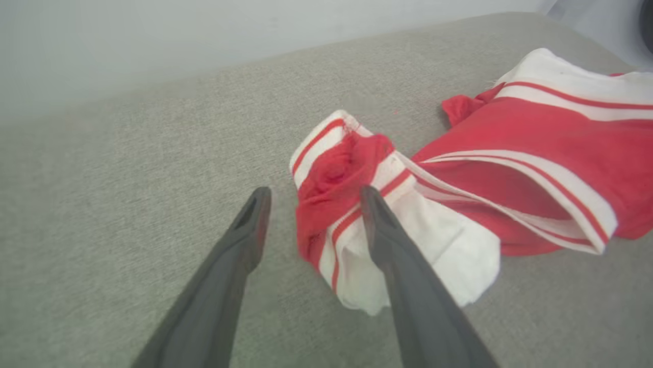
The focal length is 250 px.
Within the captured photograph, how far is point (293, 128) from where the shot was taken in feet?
0.68

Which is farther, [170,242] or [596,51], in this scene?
[596,51]

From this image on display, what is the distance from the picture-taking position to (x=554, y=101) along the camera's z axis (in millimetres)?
162

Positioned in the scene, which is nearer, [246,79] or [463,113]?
[463,113]

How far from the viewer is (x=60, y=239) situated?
145 millimetres

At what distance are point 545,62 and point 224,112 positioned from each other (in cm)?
27.1

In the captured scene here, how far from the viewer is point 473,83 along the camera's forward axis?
266 millimetres

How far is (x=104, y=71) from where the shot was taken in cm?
35.0

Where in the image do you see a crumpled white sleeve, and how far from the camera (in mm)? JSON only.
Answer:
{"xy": [448, 246], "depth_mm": 115}

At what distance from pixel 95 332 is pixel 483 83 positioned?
1.232 ft

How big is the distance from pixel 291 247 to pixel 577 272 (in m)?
0.20

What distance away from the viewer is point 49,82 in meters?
0.32

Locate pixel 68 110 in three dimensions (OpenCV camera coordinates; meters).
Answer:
(-0.230, -0.059, 0.212)

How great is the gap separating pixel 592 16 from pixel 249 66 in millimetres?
1180

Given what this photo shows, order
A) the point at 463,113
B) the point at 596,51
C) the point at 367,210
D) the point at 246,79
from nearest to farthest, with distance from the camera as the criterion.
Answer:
1. the point at 367,210
2. the point at 463,113
3. the point at 246,79
4. the point at 596,51

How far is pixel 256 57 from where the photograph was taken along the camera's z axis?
45.0 centimetres

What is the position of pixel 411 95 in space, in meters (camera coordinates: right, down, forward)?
(0.084, -0.079, 0.244)

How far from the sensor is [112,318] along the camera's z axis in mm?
126
